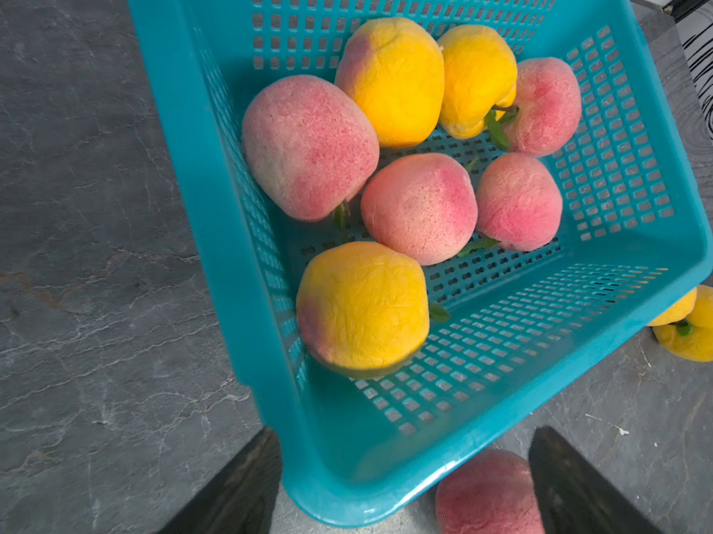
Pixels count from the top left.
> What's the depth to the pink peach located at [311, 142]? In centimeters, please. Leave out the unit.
16.2
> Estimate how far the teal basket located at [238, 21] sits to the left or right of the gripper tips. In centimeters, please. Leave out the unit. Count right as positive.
-9.3
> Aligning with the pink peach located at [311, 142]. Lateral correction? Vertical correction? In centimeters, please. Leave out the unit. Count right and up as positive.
(-4.6, 6.1)
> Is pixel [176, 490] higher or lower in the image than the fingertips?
lower
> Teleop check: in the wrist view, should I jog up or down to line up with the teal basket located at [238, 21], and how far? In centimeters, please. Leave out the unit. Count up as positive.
11.4
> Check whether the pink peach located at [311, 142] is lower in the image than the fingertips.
no
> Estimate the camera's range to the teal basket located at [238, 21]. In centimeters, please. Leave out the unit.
18.6
